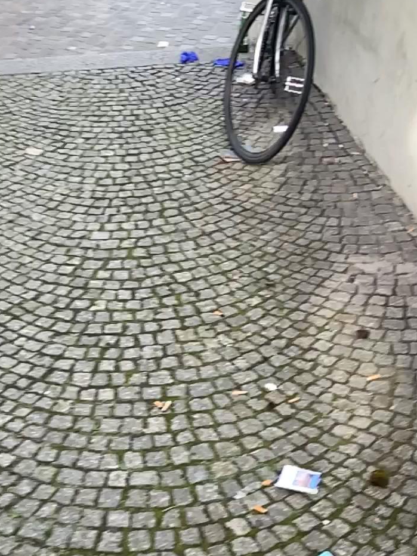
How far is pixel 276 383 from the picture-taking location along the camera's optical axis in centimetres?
271

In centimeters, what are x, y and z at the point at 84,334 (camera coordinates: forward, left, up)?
(296, 39, -17)

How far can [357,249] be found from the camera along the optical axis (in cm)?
339

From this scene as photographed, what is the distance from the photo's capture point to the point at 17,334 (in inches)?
116

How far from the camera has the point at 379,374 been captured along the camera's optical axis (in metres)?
2.73

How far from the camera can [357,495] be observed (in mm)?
2297

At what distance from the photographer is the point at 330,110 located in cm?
443

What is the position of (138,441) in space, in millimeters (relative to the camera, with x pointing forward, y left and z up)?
(2494, 186, -433)

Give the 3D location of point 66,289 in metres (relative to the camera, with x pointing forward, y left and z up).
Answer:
(3.21, 0.48, -0.04)

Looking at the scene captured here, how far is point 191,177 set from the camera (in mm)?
3985

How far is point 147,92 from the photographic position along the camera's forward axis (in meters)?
4.88

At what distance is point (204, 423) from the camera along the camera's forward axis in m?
2.56
